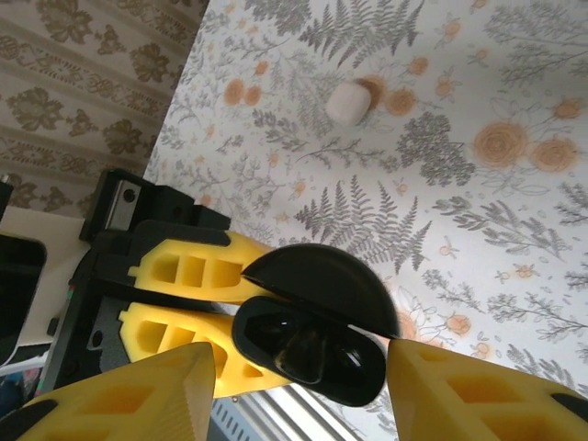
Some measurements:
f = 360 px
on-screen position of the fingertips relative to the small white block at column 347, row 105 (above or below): below
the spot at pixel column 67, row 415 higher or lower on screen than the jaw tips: lower
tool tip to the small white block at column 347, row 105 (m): 0.33
